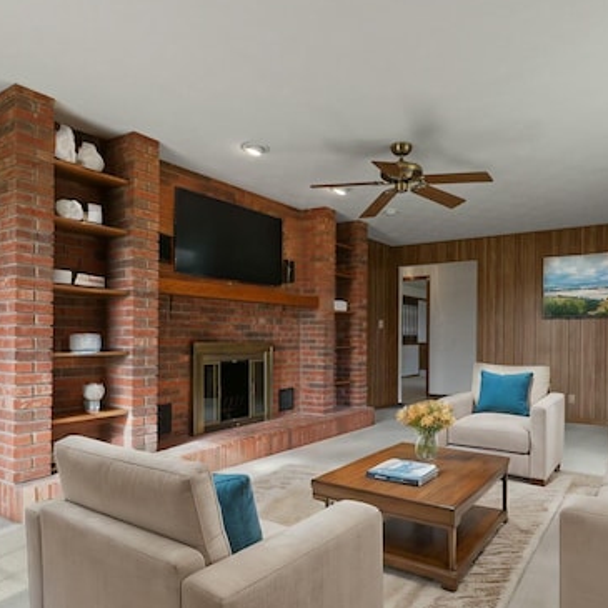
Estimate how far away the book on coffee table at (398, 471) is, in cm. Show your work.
Edges: (369, 468), (435, 477)
Real size ≈ 34.1 cm
Size in the image = sqrt((435 - 369)^2 + (477 - 468)^2) = 67 px
Focal length ≈ 500 px
Distance from the camera = focal length * real size / size in the image = 500 * 34.1 / 67 = 254.5 cm
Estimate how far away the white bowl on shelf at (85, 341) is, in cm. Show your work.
Edges: (68, 342), (102, 342)
Real size ≈ 23.0 cm
Size in the image = 102 - 68 = 34 px
Distance from the camera = focal length * real size / size in the image = 500 * 23.0 / 34 = 338.2 cm
